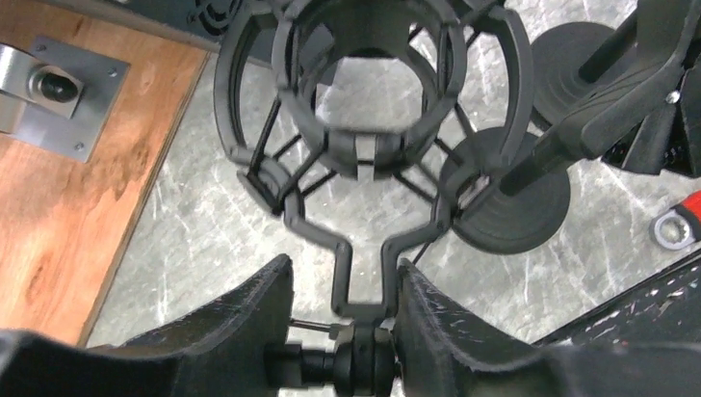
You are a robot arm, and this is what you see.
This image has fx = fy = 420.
Tell me the distance between the camera and the spot at (x=207, y=225). Answer: Approximately 374 mm.
What depth would a depth sensor at the camera report for the spot at (x=686, y=15)? Answer: Approximately 131 mm.
Along the viewing direction, how far away is the spot at (x=142, y=254)? Answer: I'd say 374 mm.
What distance separates the spot at (x=71, y=231) from the camera? Answer: 369 mm, roughly.
